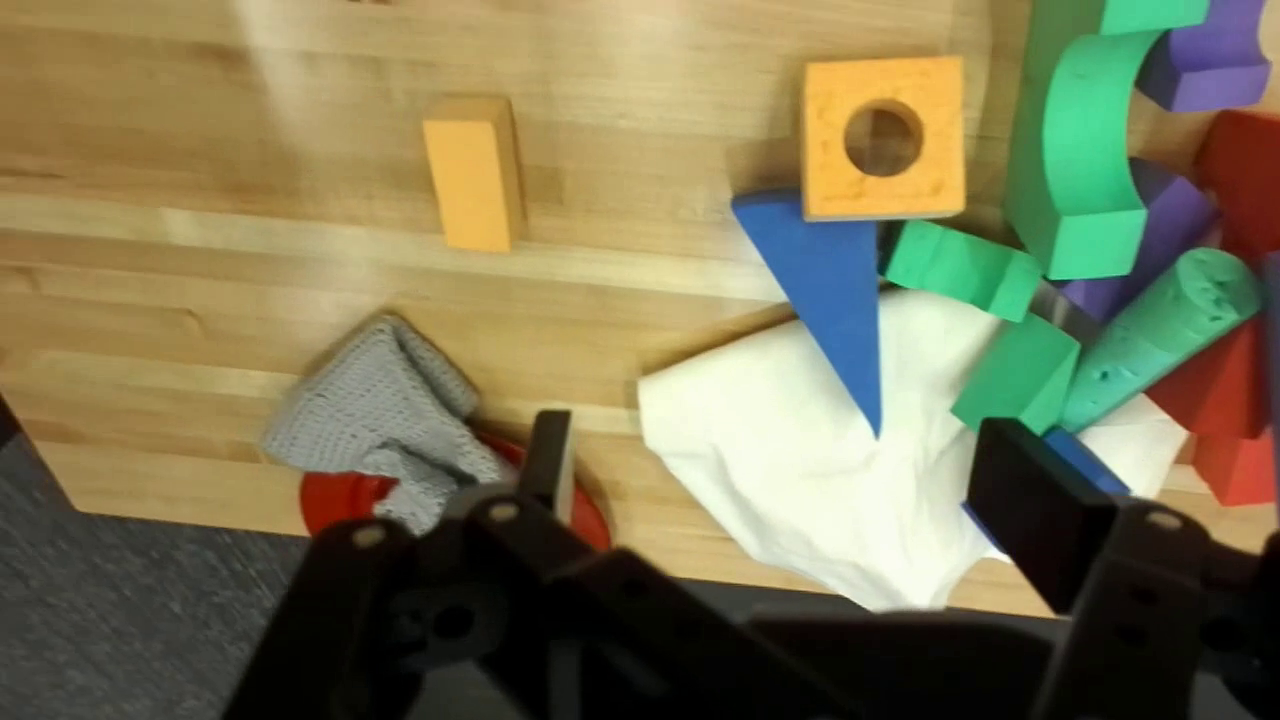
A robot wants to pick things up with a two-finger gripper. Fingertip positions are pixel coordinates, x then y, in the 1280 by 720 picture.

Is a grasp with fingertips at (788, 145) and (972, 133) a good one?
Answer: Yes

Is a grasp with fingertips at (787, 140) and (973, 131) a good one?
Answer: Yes

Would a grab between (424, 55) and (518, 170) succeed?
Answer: No

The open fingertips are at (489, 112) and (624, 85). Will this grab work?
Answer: No

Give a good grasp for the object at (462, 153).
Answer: [[416, 176], [551, 150]]

